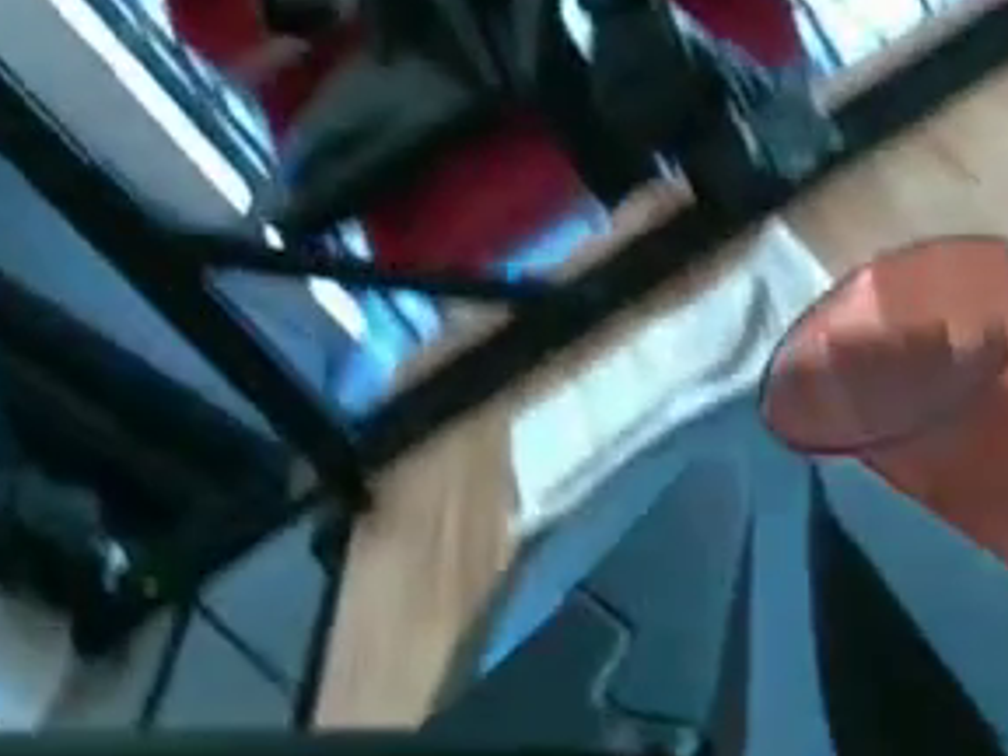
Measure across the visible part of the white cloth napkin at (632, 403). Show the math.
True size ~ 23.2 cm
Edge pixels: (518, 490), (816, 264)
Apparent size = sqrt((816 - 518)**2 + (490 - 264)**2) = 374 px
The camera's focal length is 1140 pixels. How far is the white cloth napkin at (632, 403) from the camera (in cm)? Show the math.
Distance = focal length * true size / apparent size = 1140 * 23.2 / 374 = 70.7 cm
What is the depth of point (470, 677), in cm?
59.6
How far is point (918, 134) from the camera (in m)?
0.772
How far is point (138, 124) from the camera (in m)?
3.337
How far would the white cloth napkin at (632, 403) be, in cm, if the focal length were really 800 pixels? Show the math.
Distance = focal length * true size / apparent size = 800 * 23.2 / 374 = 49.6 cm
